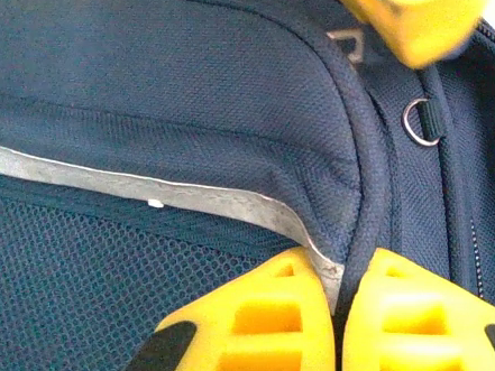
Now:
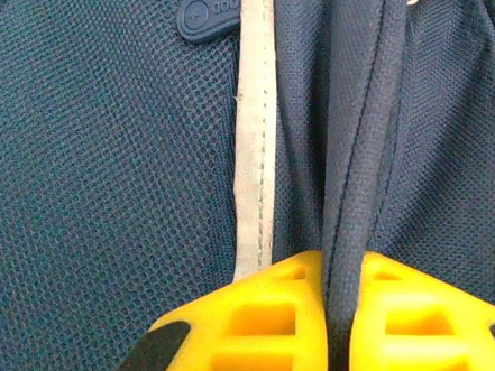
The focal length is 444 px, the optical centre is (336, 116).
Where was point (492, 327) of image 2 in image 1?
on the gripper
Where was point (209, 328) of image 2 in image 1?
on the gripper
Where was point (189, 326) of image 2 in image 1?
on the gripper
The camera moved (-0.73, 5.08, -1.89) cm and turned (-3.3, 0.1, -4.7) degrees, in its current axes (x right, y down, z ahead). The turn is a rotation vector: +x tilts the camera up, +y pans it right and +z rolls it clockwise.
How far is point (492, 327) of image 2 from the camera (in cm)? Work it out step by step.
In image 1: it moves with the camera, so can't triangulate
Estimated depth ≈ 6.3 cm
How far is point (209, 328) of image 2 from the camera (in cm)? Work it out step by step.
In image 1: it moves with the camera, so can't triangulate
Estimated depth ≈ 6.3 cm
